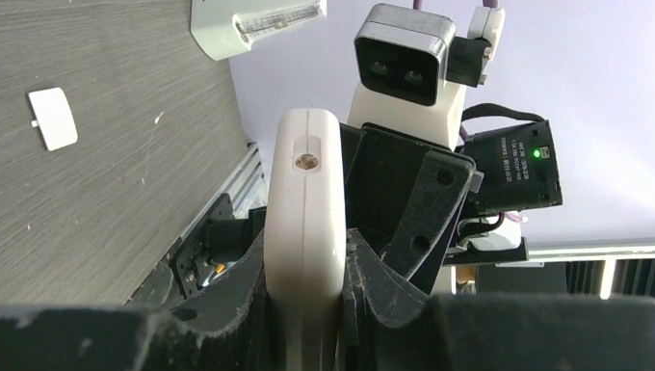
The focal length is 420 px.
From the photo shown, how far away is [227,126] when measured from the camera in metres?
0.732

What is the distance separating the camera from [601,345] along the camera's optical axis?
0.033 metres

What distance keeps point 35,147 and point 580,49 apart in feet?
2.689

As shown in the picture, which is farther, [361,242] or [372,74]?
[372,74]

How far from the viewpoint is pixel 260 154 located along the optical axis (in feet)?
2.907

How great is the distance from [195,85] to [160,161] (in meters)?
0.162

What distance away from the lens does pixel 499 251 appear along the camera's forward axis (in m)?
0.514

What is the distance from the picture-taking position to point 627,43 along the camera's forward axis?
719 millimetres

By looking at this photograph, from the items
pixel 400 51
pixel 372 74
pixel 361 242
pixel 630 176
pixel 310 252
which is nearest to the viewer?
pixel 310 252

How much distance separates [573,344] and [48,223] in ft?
1.297

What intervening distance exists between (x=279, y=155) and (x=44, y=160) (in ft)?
1.079

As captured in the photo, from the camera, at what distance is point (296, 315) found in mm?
87

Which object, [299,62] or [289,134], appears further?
[299,62]

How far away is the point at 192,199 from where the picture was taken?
0.586 m

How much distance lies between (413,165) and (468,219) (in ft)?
0.472

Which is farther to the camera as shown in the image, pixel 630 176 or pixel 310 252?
pixel 630 176

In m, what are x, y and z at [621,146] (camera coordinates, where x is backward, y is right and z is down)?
(-0.797, 0.563, -0.074)

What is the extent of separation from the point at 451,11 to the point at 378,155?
2.023 feet

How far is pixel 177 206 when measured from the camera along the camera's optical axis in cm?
54.5

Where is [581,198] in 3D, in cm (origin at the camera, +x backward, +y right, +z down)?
(-84.9, 51.6, 2.5)

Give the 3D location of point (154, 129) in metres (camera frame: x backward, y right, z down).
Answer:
(-0.502, -0.211, -0.068)

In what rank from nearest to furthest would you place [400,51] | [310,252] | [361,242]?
[310,252] < [361,242] < [400,51]

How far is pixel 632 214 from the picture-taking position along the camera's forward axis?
2.795 feet
